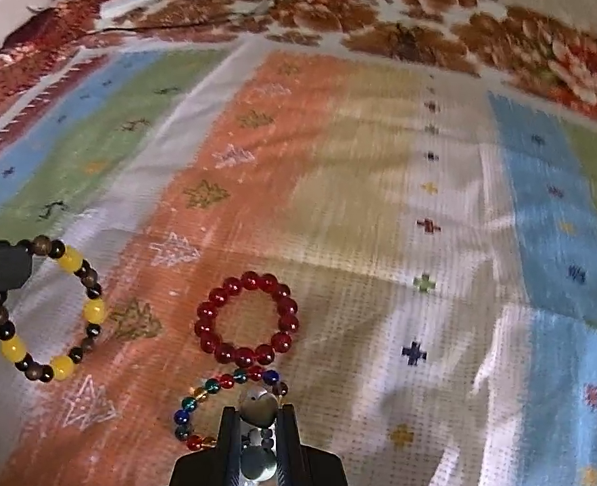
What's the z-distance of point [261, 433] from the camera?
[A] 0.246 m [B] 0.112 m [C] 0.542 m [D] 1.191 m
B

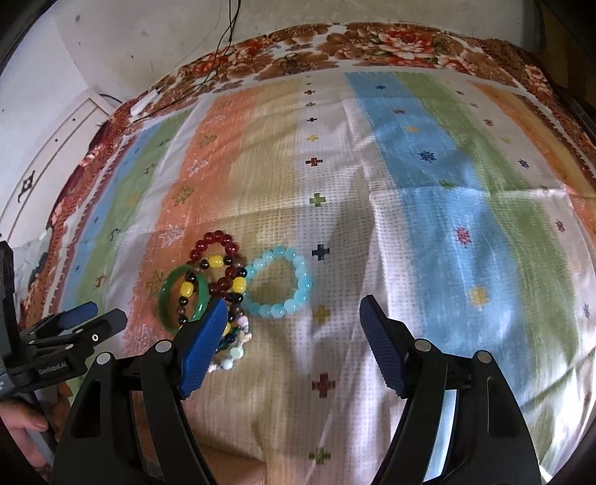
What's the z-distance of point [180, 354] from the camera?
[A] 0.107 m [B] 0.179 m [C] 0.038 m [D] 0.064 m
D

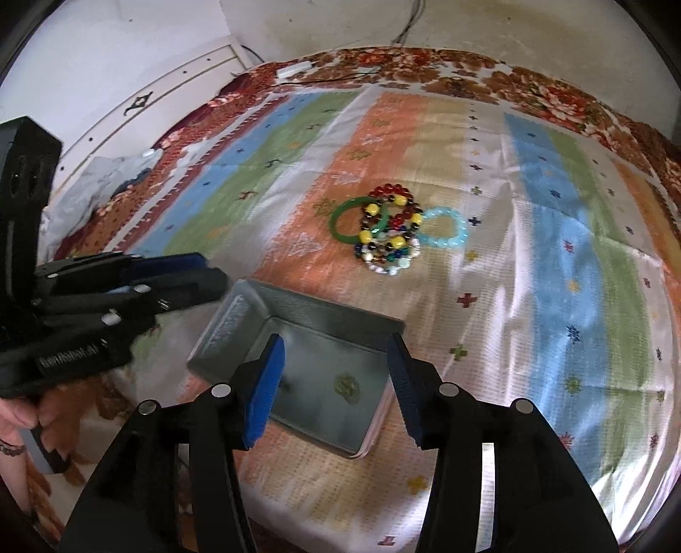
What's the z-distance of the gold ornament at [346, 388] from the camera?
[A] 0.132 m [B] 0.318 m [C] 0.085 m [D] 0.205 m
D

